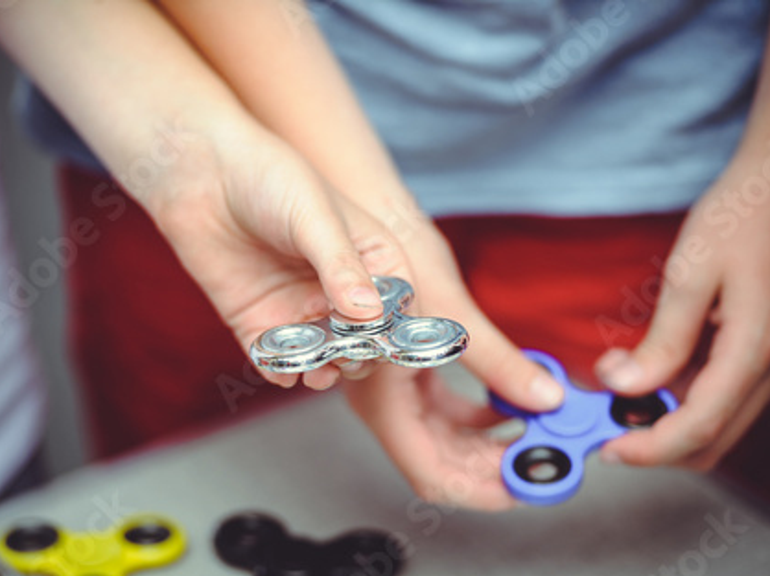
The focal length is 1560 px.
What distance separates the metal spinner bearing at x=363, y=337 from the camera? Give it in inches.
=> 20.8 inches.
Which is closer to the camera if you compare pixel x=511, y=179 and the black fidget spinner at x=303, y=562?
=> The black fidget spinner at x=303, y=562.
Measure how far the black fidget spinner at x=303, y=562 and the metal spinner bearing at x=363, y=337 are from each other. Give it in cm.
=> 11.2 centimeters.
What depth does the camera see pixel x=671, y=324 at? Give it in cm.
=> 61.8 centimeters.
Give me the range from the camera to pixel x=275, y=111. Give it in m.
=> 0.633 meters.
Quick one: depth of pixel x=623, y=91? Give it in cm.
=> 68.0 centimeters.
